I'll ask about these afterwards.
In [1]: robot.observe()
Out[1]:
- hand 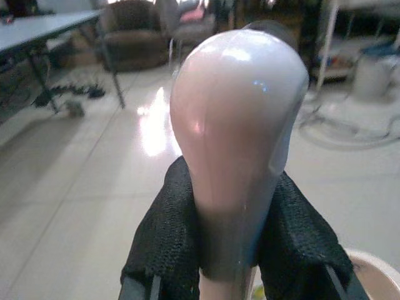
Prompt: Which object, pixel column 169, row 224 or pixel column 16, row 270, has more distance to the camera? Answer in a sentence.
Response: From the camera's viewpoint, the farther of pixel column 169, row 224 and pixel column 16, row 270 is pixel column 16, row 270.

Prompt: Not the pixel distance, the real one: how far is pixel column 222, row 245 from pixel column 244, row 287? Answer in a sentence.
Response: The segment joining pixel column 222, row 245 and pixel column 244, row 287 has a length of 50 millimetres.

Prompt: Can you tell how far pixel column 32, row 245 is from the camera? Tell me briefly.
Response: Pixel column 32, row 245 is at a depth of 909 millimetres.

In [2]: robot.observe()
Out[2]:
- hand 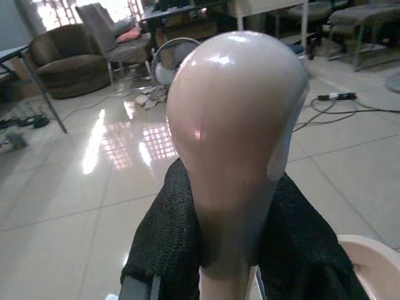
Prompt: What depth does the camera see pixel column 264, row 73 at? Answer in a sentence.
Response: The camera sees pixel column 264, row 73 at a depth of 68 millimetres.

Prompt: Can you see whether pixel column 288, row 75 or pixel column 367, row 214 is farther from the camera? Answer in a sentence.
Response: Looking at pixel column 288, row 75 and pixel column 367, row 214, the one further back is pixel column 367, row 214.

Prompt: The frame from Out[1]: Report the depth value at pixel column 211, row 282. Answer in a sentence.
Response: The distance between the lens and pixel column 211, row 282 is 82 millimetres.

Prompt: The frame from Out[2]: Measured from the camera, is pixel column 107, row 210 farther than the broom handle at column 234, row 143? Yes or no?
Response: yes

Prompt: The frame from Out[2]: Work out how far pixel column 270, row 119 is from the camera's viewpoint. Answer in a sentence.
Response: The distance from the camera to pixel column 270, row 119 is 69 millimetres.

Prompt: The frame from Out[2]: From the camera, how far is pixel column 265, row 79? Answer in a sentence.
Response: In camera coordinates, pixel column 265, row 79 has a depth of 68 millimetres.

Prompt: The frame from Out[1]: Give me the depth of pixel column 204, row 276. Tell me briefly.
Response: Pixel column 204, row 276 is at a depth of 80 millimetres.

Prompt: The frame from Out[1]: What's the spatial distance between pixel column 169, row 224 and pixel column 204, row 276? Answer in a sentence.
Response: distance from pixel column 169, row 224 to pixel column 204, row 276 is roughly 29 millimetres

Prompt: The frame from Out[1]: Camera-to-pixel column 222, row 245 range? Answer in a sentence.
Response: The camera sees pixel column 222, row 245 at a depth of 68 millimetres.

